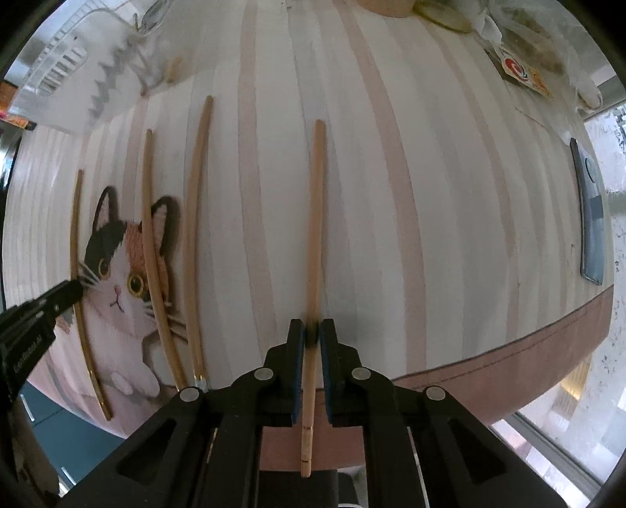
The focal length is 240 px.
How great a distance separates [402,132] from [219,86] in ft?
0.443

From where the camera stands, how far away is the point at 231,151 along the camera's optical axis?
0.441 feet

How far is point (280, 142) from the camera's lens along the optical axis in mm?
134

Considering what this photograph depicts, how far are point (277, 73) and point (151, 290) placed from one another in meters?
0.172

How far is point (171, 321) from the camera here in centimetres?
13.6

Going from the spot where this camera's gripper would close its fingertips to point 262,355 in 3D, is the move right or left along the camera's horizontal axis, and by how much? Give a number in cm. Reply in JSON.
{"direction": "left", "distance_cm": 3.2}

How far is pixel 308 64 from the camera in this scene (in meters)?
0.130

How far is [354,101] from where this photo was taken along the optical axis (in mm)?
132

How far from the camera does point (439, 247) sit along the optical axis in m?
0.135

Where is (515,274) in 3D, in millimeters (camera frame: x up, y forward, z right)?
(-7, 134, 150)

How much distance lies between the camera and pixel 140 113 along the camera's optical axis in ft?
0.437

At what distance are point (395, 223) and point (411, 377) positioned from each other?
97mm

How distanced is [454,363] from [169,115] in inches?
10.74

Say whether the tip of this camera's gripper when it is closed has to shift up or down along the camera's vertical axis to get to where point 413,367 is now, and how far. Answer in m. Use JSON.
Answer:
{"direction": "down", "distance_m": 0.029}

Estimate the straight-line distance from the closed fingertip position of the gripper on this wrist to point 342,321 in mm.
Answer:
17

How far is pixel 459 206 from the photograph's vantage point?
133mm

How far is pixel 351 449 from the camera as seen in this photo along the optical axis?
0.132 metres

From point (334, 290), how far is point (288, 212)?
5.1cm

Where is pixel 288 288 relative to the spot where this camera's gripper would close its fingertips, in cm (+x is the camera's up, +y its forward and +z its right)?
(2.3, 0.6, -1.5)

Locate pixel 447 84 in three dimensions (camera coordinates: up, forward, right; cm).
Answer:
(14.3, 12.9, 10.5)

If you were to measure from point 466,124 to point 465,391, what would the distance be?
19.6cm

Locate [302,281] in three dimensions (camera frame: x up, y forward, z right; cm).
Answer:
(-0.9, 13.5, -0.6)
